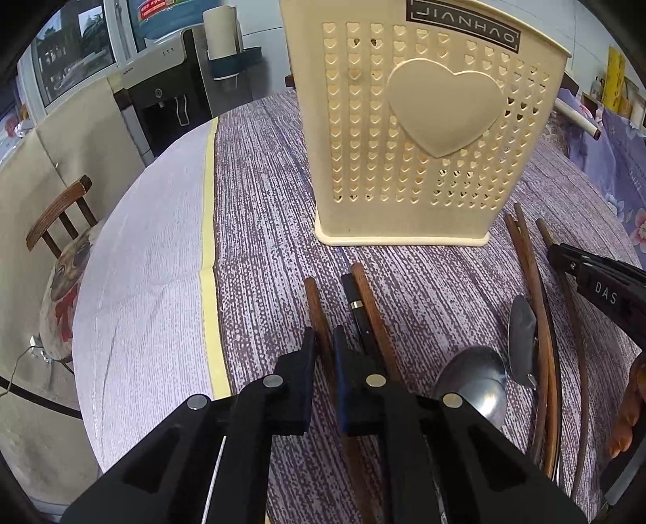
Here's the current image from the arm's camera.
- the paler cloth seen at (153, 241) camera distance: 0.18 metres
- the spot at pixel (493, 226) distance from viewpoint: 0.17 metres
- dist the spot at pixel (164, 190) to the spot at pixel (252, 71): 0.72 metres
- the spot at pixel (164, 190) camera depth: 0.23 metres
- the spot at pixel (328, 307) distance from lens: 0.14 metres
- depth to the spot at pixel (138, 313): 0.14 metres
